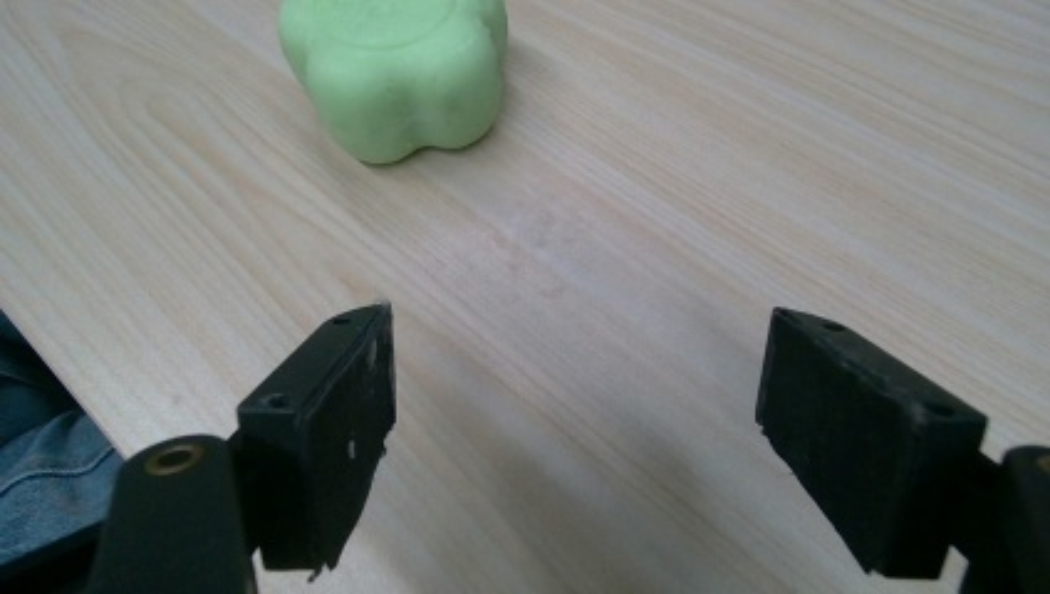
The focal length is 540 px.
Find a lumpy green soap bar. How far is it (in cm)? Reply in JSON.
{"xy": [394, 60], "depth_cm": 13.8}
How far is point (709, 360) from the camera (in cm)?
13.8
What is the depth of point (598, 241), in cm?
15.3
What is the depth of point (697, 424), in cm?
13.1
